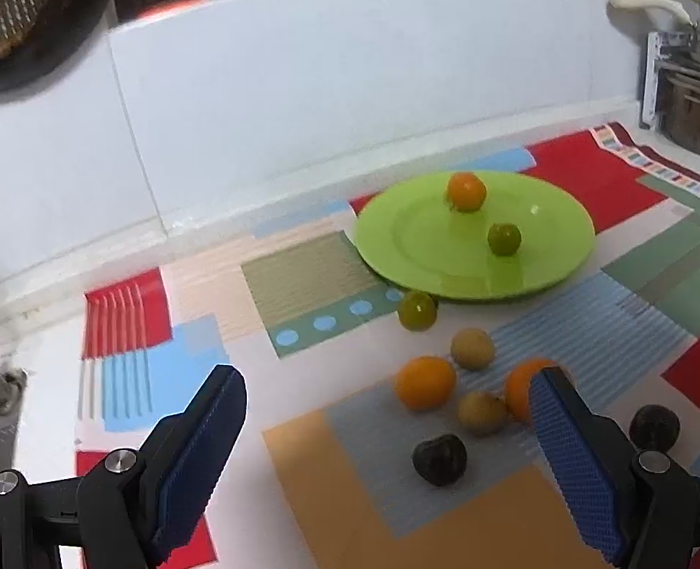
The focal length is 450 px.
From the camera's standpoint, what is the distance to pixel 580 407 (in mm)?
88

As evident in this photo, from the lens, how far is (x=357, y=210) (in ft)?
1.489

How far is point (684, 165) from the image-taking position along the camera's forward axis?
470 mm

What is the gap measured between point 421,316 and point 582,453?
0.769ft

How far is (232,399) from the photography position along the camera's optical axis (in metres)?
0.107

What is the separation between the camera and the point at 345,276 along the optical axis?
1.266 feet

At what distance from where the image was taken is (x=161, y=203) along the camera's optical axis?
1.330ft

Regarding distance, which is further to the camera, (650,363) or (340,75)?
(340,75)

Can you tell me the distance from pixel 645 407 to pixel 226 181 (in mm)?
399

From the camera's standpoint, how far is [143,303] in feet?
1.275

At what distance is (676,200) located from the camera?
1.323 ft

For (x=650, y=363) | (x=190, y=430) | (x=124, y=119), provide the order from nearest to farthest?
1. (x=190, y=430)
2. (x=650, y=363)
3. (x=124, y=119)

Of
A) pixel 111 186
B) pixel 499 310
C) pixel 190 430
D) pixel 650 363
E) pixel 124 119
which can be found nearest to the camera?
pixel 190 430

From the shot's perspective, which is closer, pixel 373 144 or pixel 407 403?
pixel 407 403

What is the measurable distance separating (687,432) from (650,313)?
11.3cm

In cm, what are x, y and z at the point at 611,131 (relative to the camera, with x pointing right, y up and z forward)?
(37.7, 22.0, 53.9)

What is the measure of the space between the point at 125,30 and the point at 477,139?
39.7 cm

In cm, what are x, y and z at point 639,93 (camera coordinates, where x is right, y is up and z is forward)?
(47.8, 31.4, 57.7)

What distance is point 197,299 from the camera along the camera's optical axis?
1.276 ft

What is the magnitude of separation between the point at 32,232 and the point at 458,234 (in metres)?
0.421

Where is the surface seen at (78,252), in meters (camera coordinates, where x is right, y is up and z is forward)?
(-0.276, 0.027, 0.390)

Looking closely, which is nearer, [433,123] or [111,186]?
[111,186]

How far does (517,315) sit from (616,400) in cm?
10.2
